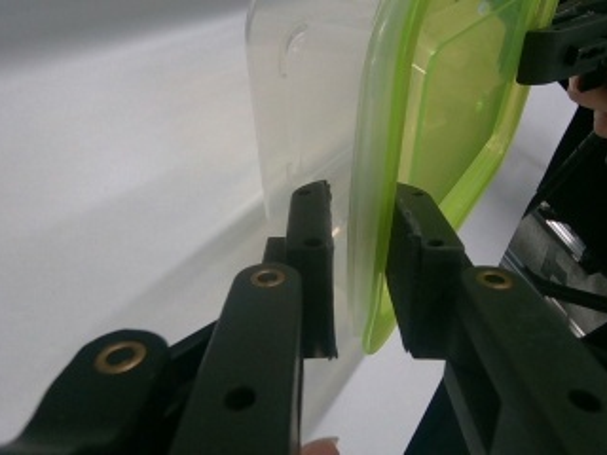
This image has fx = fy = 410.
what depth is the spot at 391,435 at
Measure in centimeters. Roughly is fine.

17 cm

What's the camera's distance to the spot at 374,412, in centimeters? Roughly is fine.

17 cm

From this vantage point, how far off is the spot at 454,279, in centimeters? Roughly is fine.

8 cm

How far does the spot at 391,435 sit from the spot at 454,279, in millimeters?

122 mm

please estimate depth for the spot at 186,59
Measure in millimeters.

213 mm

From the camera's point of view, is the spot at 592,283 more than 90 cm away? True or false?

True

